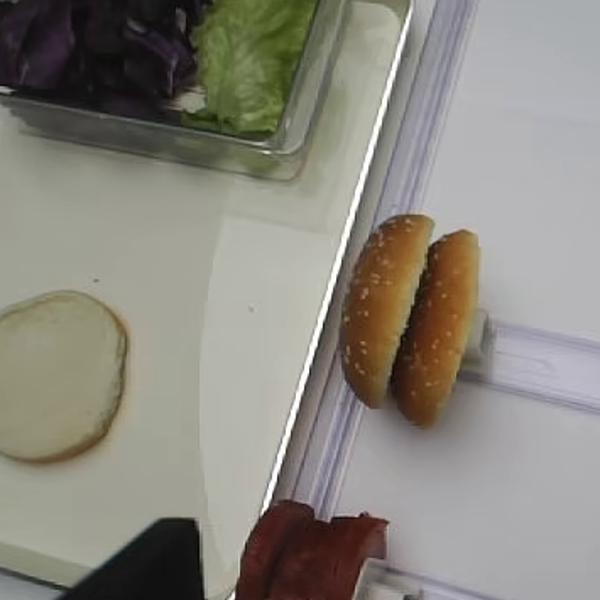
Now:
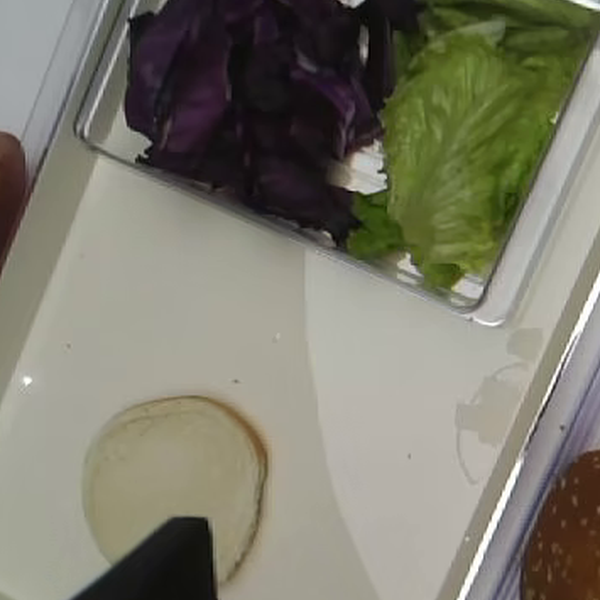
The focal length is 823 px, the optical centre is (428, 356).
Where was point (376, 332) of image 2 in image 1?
[212, 219]
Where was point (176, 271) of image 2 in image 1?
[41, 206]
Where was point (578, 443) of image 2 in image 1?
hidden
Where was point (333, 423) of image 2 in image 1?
[183, 296]
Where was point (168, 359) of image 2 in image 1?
[36, 275]
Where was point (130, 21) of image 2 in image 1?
out of view
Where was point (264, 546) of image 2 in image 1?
[129, 411]
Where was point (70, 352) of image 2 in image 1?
out of view
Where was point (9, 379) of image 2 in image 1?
out of view
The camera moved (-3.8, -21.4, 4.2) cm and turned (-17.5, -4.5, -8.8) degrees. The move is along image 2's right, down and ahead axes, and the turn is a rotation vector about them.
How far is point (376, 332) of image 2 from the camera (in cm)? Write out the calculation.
Same point in image 1: (212, 219)
Lens distortion: small
With the camera's turn undone = (212, 219) rotated by (17.5, 4.5, 8.8) degrees = (306, -88)
Shift in y = -88 - 332 = -420 px
Pixels from centre = -88 - 356 = -444 px
Depth = (focal length * move down - pixels from centre * move ahead) / shift = (823 * (-21.4) - (-444) * 4.2) / (-420) = (-17612.2 - (-1864.8)) / (-420) = -15747.4 / (-420) = 37.5 cm
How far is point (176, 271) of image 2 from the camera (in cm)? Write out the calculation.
Same point in image 1: (41, 206)
Lens distortion: small
With the camera's turn undone = (41, 206) rotated by (17.5, 4.5, 8.8) degrees = (126, -128)
Shift in y = -128 - 271 = -399 px
Pixels from centre = -128 - 356 = -484 px
Depth = (focal length * move down - pixels from centre * move ahead) / shift = (823 * (-21.4) - (-484) * 4.2) / (-399) = (-17612.2 - (-2032.8)) / (-399) = -15579.4 / (-399) = 39.0 cm
